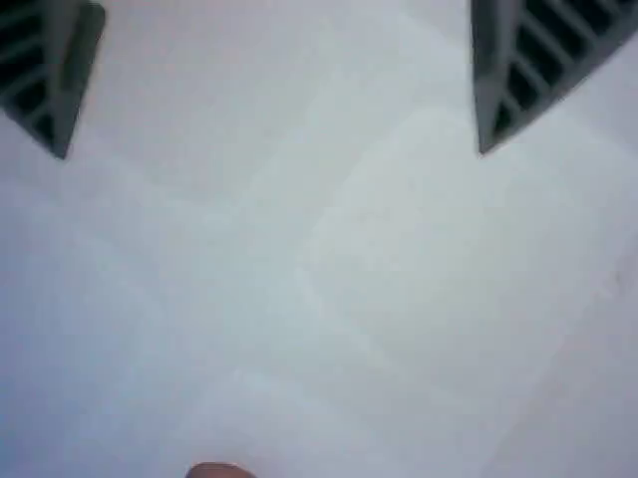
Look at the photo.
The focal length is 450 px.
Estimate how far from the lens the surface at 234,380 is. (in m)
That's 0.219 m.
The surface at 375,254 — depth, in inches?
Around 8.7 in.
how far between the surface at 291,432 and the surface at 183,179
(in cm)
13.4 cm or so.
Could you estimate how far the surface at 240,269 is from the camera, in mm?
Estimated at 221 mm.
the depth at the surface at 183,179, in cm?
The surface at 183,179 sits about 22.5 cm away.
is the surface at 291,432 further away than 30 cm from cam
no
